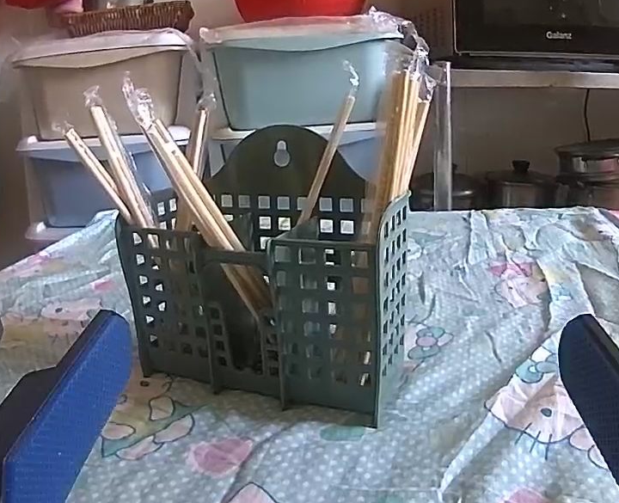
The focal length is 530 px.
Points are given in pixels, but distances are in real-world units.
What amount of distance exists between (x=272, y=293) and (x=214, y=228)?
4.8 centimetres

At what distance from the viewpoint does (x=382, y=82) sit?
84.9cm

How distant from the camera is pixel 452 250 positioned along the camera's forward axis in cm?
56.6

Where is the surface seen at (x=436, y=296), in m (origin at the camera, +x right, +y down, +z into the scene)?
(0.110, 0.041, 0.456)

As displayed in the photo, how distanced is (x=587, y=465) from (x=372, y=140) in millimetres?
708

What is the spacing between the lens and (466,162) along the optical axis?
1.24 metres

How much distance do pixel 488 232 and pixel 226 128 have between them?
483 mm

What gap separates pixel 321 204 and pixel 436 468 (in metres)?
0.18

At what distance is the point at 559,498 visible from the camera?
0.673 feet

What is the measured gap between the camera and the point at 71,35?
84.6 cm

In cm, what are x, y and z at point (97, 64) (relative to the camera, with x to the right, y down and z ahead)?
(-36.0, -30.1, 79.5)

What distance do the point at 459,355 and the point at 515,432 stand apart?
0.318 feet

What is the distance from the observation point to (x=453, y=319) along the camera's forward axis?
0.41 metres

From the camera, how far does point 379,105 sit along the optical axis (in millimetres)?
853

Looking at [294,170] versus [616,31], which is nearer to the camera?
[294,170]

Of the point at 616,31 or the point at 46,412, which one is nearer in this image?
the point at 46,412

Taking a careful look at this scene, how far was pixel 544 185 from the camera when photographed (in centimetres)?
109.3

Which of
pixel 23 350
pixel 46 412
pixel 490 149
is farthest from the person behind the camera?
pixel 490 149

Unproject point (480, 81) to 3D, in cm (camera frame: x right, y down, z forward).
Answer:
(28.2, -27.7, 80.8)

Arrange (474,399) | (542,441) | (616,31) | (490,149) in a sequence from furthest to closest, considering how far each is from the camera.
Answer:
(490,149), (616,31), (474,399), (542,441)

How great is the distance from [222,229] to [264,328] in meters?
0.06

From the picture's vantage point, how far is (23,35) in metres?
1.04

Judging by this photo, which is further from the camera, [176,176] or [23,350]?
[23,350]
